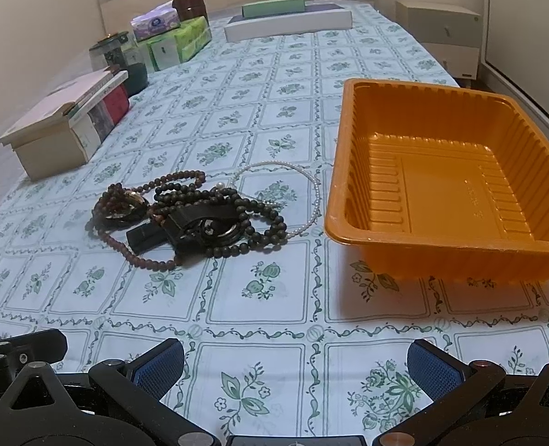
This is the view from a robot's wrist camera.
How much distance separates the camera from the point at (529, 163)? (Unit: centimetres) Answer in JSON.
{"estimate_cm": 26.2}
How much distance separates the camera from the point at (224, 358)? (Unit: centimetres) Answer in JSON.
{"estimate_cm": 21.5}
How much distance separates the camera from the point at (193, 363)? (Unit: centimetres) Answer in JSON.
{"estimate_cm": 21.5}
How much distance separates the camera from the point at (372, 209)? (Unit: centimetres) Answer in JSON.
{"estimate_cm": 29.8}
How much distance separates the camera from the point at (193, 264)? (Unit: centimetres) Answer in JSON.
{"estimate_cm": 29.2}
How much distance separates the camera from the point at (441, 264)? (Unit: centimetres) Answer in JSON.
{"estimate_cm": 21.2}
